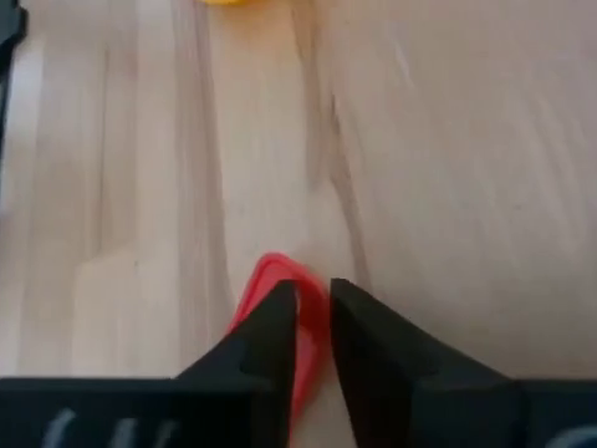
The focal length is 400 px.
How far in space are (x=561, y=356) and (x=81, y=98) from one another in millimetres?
224

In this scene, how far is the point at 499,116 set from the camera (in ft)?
0.312

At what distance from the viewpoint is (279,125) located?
0.422ft

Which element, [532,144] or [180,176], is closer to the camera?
[532,144]

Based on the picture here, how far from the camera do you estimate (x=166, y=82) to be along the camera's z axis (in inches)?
6.51

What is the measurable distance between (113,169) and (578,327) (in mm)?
171

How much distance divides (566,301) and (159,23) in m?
0.183

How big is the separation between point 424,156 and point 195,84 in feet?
0.316

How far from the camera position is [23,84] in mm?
250

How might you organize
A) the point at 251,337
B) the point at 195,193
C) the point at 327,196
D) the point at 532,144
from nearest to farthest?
the point at 251,337
the point at 532,144
the point at 327,196
the point at 195,193

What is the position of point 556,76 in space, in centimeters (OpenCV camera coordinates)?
(5.6, -3.2, 9.1)

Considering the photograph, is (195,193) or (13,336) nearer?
(195,193)

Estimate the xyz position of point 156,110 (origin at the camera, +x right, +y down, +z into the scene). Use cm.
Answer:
(-6.0, -4.8, 16.5)

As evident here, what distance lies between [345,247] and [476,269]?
0.032 m

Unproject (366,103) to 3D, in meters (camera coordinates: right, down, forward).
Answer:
(0.019, -0.033, 0.114)

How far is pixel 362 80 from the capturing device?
11.6cm

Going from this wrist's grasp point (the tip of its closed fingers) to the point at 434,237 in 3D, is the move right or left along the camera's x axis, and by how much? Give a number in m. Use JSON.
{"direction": "right", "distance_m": 0.029}

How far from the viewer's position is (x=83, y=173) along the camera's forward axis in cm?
18.7

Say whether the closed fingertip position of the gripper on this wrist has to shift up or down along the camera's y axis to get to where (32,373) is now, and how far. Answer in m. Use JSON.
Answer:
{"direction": "down", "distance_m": 0.050}

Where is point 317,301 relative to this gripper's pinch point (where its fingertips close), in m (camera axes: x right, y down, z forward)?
(0.002, 0.001, -0.003)

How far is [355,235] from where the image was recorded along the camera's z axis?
0.107 metres

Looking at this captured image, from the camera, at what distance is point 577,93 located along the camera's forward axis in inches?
3.47

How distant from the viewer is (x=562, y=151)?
0.087m

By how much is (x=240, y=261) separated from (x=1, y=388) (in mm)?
93

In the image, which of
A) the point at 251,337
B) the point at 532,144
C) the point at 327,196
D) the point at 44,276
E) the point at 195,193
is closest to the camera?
the point at 251,337

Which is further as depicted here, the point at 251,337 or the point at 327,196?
the point at 327,196

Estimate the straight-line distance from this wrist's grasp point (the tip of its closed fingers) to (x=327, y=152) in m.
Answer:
0.041
